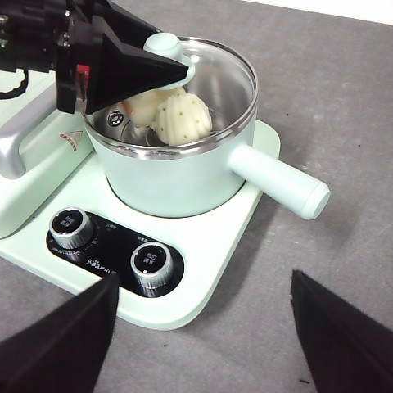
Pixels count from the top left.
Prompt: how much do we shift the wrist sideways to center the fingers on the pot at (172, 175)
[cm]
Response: Something like 2.5 cm to the left.

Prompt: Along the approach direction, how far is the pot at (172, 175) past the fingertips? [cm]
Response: Around 18.1 cm to go.

